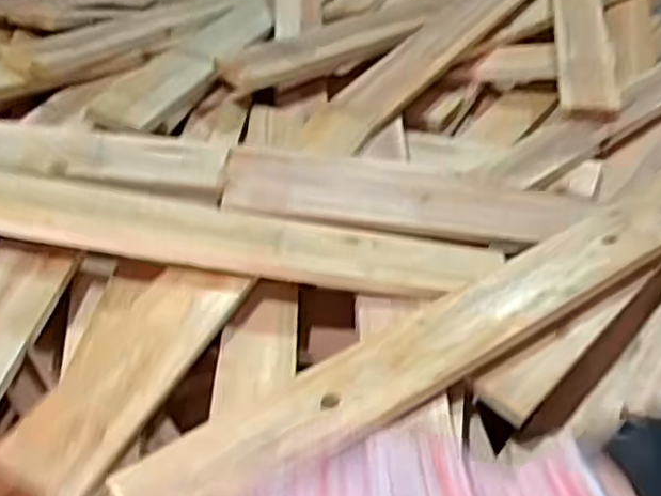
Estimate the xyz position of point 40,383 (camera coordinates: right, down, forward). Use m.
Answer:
(-0.214, 0.099, 0.544)

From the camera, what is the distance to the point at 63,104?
73.4 centimetres

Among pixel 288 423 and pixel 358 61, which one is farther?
pixel 358 61

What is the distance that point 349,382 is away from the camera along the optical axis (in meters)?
0.507

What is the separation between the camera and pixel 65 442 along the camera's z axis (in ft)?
1.451

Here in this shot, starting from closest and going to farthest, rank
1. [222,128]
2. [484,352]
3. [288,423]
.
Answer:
[288,423] < [484,352] < [222,128]

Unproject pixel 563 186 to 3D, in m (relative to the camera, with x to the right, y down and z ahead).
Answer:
(0.232, -0.061, 0.762)

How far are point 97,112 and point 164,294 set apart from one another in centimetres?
25.6

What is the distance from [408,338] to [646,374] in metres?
0.186

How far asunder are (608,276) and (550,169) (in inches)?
7.76

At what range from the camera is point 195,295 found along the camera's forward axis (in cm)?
56.2

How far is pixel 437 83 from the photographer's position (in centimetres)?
93.4

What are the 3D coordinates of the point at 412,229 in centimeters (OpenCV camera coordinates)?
(6.9, -1.6, 63.9)

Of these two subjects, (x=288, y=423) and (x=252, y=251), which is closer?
(x=288, y=423)

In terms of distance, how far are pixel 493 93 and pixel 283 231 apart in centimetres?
48.3

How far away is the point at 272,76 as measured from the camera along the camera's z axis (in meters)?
0.811

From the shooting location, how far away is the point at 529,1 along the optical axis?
1045 millimetres

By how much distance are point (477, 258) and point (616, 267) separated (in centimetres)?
10.7

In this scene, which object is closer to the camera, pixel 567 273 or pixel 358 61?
pixel 567 273

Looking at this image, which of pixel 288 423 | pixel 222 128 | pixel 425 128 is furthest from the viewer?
pixel 425 128

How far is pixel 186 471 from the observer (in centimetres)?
44.9

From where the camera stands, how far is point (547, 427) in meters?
0.570

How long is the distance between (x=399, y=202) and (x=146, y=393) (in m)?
0.271
